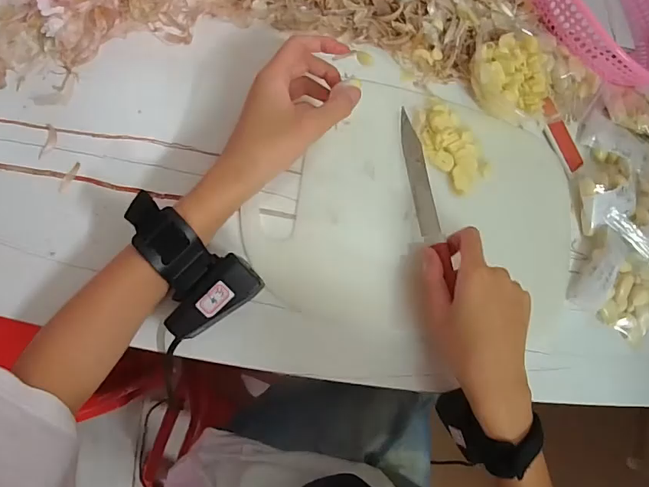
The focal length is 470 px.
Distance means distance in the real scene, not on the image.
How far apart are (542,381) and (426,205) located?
20.4 cm

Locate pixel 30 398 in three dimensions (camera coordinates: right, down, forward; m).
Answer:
(-0.186, 0.096, 0.243)

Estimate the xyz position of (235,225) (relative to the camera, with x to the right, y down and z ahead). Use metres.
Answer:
(-0.068, -0.014, 0.355)

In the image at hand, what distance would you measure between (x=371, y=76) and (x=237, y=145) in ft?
0.543

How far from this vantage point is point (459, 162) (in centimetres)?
40.1

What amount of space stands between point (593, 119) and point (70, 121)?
0.524 metres

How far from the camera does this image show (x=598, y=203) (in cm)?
42.4

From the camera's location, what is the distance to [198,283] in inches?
12.17

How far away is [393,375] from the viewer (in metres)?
0.362

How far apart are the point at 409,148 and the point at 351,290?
12.9 cm

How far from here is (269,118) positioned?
1.014 feet

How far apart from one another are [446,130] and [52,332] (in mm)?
351

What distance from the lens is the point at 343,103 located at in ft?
1.046

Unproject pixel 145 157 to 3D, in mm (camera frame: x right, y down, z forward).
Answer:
(-140, -69, 348)

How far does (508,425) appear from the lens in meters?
0.299

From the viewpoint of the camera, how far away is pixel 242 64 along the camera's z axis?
0.376 meters

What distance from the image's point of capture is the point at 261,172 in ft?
1.008
